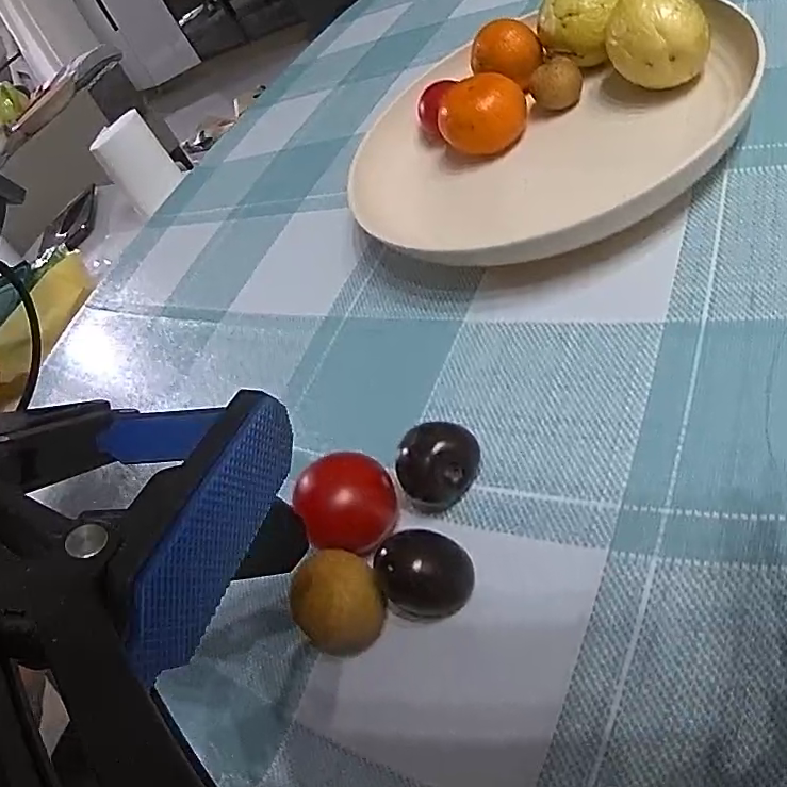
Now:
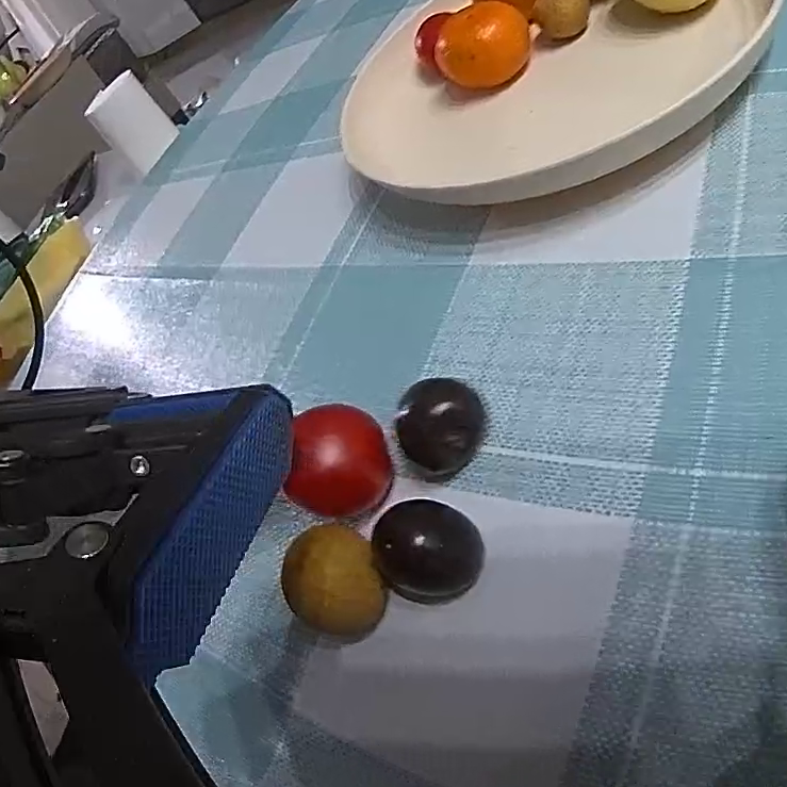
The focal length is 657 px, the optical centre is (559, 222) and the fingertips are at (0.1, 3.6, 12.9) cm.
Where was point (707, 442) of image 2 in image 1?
[675, 484]
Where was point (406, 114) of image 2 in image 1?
[408, 176]
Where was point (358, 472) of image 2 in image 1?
[366, 511]
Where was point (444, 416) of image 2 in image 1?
[441, 454]
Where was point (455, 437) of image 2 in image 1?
[450, 473]
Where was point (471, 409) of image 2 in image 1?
[465, 448]
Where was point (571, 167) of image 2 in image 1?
[561, 235]
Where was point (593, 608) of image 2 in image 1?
[570, 628]
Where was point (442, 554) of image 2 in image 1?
[437, 577]
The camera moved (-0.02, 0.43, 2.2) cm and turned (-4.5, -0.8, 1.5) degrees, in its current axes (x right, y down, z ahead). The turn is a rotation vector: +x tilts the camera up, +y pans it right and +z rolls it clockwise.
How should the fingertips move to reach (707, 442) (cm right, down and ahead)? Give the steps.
In image 1: (675, 484)
Lens distortion: large, but it mostly cancels out here
With the camera's turn undone = (675, 484) rotated by (4.5, 0.8, -1.5) degrees = (687, 423)
Parallax in x = 687 − 707 = -20 px
Pixels from centre = 687 − 559 = 128 px
Depth = (focal length × move right − pixels from centre × move ahead) / parallax = (657 × (-0.02) − 128 × 2.2) / (-20) = (-13.14 − 281.6) / (-20) = -294.74 / (-20) = 14.7 cm
Right of the camera ≈ 3.5 cm
Down from the camera ≈ 5.3 cm
From the fingertips = (right, down, depth) − fingertips = (3.5, 5.3, 14.7) − (0.1, 3.6, 12.9) = (3.4, 1.7, 1.8) cm
Would closing now pinch that exact spot? no
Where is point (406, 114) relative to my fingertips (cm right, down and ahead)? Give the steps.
In image 1: (408, 176)
Lens distortion: too large to triangulate
Estimated depth ≈ 29.2 cm
Right of the camera ≈ -7.0 cm
Down from the camera ≈ -4.9 cm
From the fingertips = (right, down, depth) − fingertips = (-7.0, -4.9, 29.2) − (0.1, 3.6, 12.9) = (-7.1, -8.5, 16.3) cm
Would closing now pinch that exact spot? no
